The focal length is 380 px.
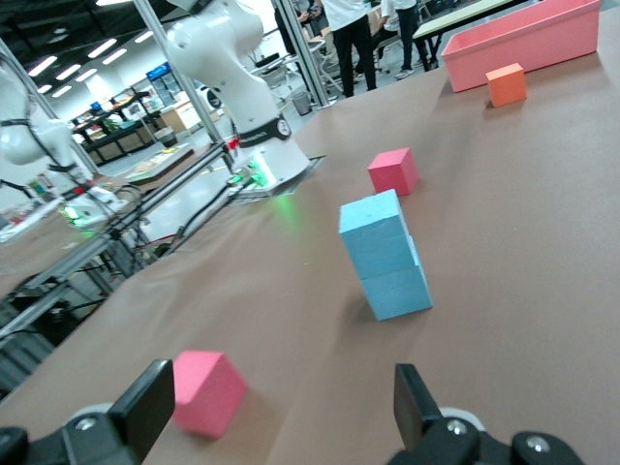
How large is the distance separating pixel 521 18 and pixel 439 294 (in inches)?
35.24

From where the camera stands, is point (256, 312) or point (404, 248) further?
point (256, 312)

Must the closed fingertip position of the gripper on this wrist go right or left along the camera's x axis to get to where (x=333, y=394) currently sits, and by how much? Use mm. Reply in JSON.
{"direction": "right", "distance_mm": 31}

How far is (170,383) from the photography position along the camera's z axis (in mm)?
147

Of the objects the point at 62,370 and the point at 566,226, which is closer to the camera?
the point at 566,226

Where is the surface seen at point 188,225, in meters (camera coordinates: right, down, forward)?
(-0.300, -0.021, 0.907)

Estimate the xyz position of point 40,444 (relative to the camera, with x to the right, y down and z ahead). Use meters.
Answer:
(-0.076, 0.059, 0.104)

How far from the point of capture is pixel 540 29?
2.687ft

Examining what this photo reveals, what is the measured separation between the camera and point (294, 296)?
524 mm

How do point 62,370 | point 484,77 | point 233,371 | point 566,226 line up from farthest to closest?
point 484,77 → point 62,370 → point 566,226 → point 233,371

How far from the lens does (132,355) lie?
22.17 inches

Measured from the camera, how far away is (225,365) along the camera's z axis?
1.243ft

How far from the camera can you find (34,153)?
1074 millimetres

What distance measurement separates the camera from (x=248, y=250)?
70.2cm

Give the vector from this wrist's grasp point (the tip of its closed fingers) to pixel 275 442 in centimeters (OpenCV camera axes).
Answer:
(-2.3, 13.3, 18.0)

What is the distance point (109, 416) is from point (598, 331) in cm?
36.0

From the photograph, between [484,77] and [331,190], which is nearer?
[331,190]

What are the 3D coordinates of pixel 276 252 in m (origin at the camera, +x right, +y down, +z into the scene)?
(-0.062, 0.032, 0.651)

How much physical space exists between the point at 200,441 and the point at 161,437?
0.056 m

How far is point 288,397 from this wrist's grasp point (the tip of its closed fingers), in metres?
0.244

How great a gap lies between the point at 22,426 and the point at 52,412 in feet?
0.148

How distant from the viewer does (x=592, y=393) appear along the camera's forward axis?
0.273 meters

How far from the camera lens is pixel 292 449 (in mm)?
332

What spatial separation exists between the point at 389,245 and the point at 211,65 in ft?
1.973

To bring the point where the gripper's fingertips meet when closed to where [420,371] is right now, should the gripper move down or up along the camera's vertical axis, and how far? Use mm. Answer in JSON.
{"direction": "down", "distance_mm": 68}

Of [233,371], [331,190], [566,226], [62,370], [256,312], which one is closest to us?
[233,371]

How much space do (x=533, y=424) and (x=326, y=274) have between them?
31.3 cm
